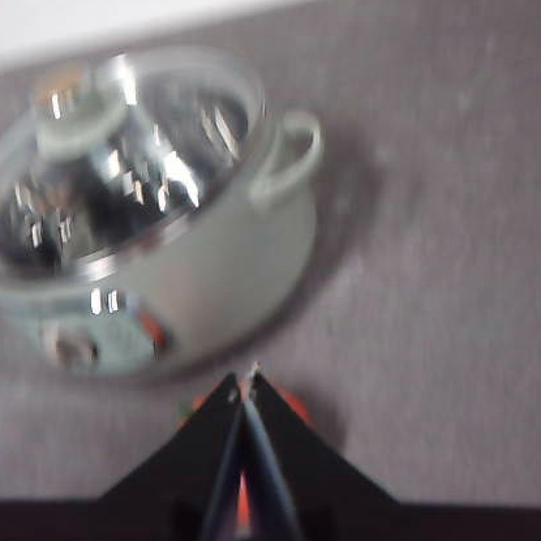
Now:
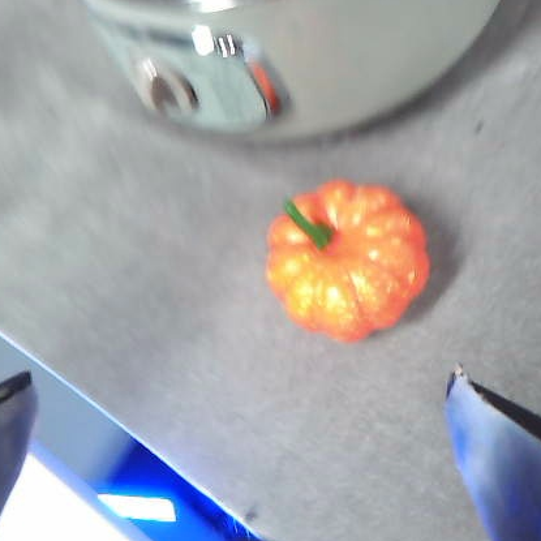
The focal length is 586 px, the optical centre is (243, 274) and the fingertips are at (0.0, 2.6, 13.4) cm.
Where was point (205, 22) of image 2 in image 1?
[96, 287]
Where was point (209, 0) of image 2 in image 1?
[98, 269]
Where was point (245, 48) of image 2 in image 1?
[129, 298]
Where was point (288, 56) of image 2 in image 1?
[164, 299]
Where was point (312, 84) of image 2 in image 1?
[186, 316]
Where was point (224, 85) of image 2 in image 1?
[117, 334]
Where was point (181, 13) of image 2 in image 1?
[77, 285]
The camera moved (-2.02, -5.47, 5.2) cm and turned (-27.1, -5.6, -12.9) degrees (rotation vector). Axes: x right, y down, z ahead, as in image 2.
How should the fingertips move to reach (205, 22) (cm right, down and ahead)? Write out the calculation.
Same point in image 1: (96, 287)
Lens distortion: small
With the camera's turn undone = (96, 287) rotated by (27.1, 5.6, 12.9) degrees = (177, -37)
Shift in y = -37 - 22 = -59 px
Pixels from centre = -37 - 274 = -311 px
Depth = (focal length * move down - pixels from centre * move ahead) / shift = (586 * (-5.47) - (-311) * 5.2) / (-59) = (-3205.42 - (-1617.2)) / (-59) = -1588.22 / (-59) = 26.9 cm
Right of the camera = (x - centre x) * depth / focal length = (205 - 243) * 26.9 / 586 = -1.7 cm
Down from the camera = (y - centre y) * depth / focal length = (22 - 274) * 26.9 / 586 = -11.6 cm
From the fingertips = (right, down, depth) - fingertips = (-1.7, -11.6, 26.9) - (0.0, 2.6, 13.4) = (-1.7, -14.2, 13.5) cm
Between the fingers? no
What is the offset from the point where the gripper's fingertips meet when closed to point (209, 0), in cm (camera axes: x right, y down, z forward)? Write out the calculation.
Same point in image 1: (98, 269)
Lens distortion: small
With the camera's turn undone = (98, 269) rotated by (27.1, 5.6, 12.9) degrees = (182, -58)
Shift in y = -58 - 0 = -58 px
Pixels from centre = -58 - 274 = -332 px
Depth = (focal length * move down - pixels from centre * move ahead) / shift = (586 * (-5.47) - (-332) * 5.2) / (-58) = (-3205.42 - (-1726.4)) / (-58) = -1479.02 / (-58) = 25.5 cm
Right of the camera = (x - centre x) * depth / focal length = (209 - 243) * 25.5 / 586 = -1.5 cm
Down from the camera = (y - centre y) * depth / focal length = (0 - 274) * 25.5 / 586 = -11.9 cm
From the fingertips = (right, down, depth) - fingertips = (-1.5, -11.9, 25.5) - (0.0, 2.6, 13.4) = (-1.5, -14.5, 12.1) cm
Between the fingers? no
